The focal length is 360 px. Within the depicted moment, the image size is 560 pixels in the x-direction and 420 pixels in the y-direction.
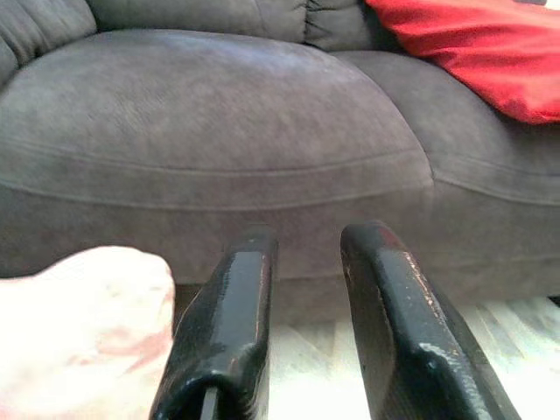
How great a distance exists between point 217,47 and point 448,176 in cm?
35.9

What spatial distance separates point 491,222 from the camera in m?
0.484

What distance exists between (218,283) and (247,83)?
387 millimetres

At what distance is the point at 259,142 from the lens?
379 millimetres

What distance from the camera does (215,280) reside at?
68 mm

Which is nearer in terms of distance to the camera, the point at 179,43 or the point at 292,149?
the point at 292,149

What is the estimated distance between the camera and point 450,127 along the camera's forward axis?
0.478m

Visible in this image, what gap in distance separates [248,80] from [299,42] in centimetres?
46.9

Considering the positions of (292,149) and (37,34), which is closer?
(292,149)

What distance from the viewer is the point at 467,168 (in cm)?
45.2

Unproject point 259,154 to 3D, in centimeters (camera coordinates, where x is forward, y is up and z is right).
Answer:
(37.7, 5.1, -2.1)

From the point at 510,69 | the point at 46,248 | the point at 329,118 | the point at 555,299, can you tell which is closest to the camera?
the point at 46,248

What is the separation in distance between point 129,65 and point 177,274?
24.9 cm

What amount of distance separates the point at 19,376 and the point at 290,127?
34.6cm

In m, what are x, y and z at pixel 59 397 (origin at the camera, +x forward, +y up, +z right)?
(0.312, -0.175, -0.196)

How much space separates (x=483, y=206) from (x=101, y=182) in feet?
1.512

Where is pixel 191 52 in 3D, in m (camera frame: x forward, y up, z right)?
(0.463, 0.196, -0.116)

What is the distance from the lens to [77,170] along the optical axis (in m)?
0.330

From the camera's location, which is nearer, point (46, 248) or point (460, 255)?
point (46, 248)

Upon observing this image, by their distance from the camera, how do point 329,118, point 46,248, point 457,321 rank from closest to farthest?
point 457,321 → point 46,248 → point 329,118

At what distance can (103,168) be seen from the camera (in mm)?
336

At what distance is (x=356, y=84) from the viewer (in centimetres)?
49.5

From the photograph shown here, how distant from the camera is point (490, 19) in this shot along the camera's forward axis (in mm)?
559
